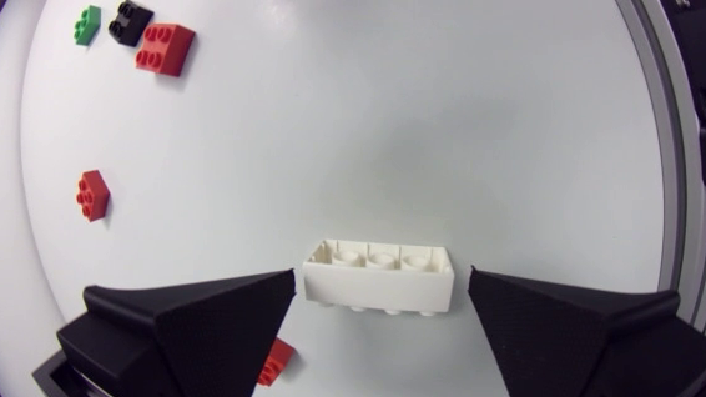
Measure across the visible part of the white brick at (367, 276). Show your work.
Physical size ≈ 5.9 cm
Edge pixels: (302, 273), (453, 282)
Apparent size = √((453 − 302)² + (282 − 273)²) = 151 px
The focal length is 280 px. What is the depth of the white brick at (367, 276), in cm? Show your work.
Distance from the camera = focal length × physical size ÷ apparent size = 280 × 5.9 ÷ 151 = 10.9 cm
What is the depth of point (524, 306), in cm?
6.9
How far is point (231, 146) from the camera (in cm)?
13.9
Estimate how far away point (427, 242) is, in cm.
14.0
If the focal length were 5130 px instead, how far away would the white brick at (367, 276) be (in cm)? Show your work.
Distance from the camera = focal length × physical size ÷ apparent size = 5130 × 5.9 ÷ 151 = 200.4 cm
